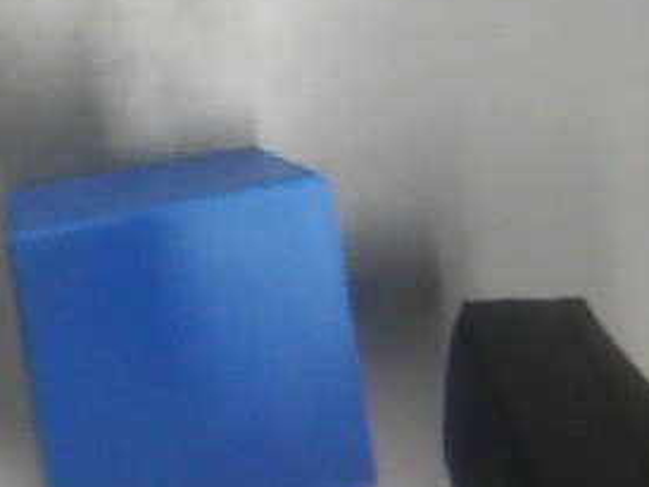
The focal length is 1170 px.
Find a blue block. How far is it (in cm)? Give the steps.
Pixel: (191, 348)
Opposite edges: (31, 376), (349, 323)
Size in pixels = sqrt((349 - 31)^2 + (376 - 323)^2) = 322 px
Actual size: about 3.4 cm
Depth = focal length * actual size / size in pixels = 1170 * 3.4 / 322 = 12.4 cm
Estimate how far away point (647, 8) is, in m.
0.18
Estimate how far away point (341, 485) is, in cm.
12.7
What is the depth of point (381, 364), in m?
0.17
